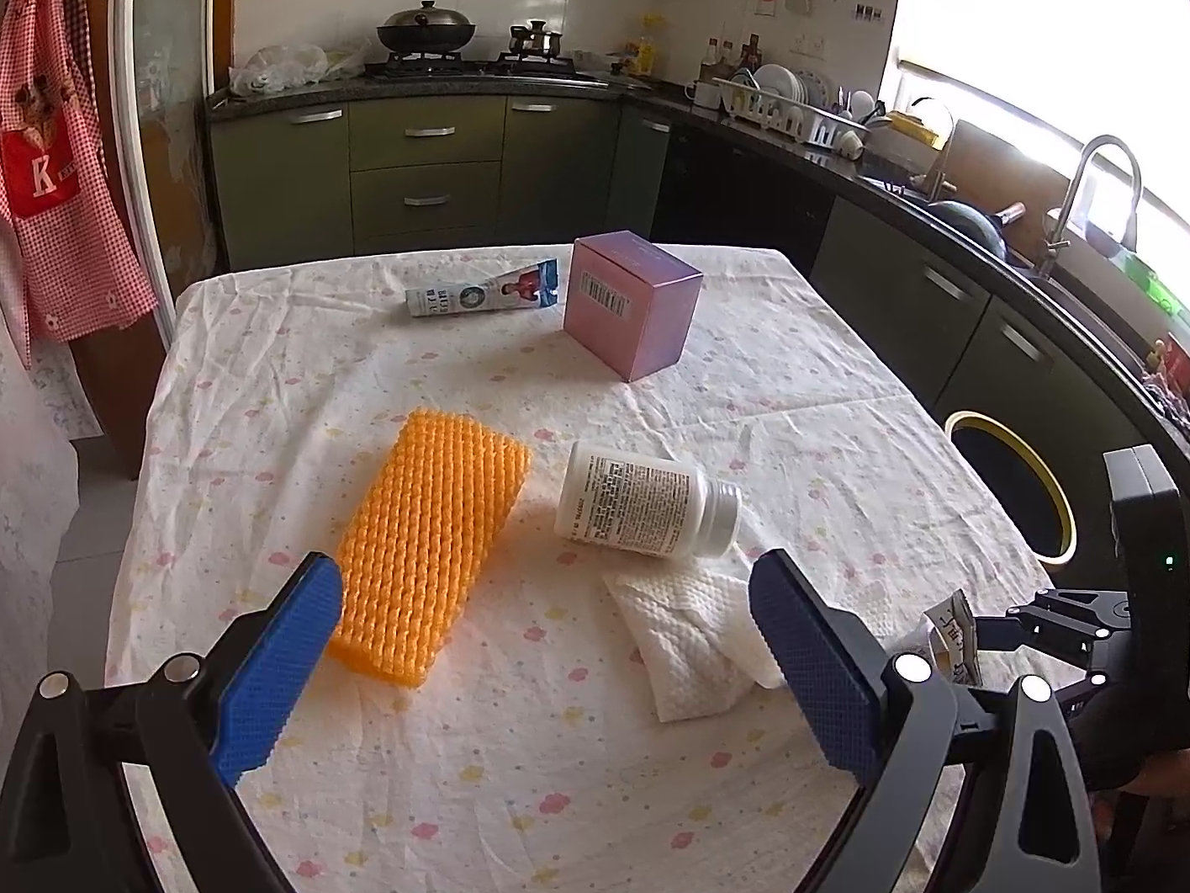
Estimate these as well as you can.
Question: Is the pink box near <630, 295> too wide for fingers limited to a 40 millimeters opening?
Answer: yes

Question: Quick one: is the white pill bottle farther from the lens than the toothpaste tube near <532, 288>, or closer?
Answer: closer

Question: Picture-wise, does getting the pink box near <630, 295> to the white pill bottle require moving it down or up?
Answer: down

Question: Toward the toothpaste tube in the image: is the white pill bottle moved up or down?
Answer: up

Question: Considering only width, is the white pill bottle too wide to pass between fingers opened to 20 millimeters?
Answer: yes

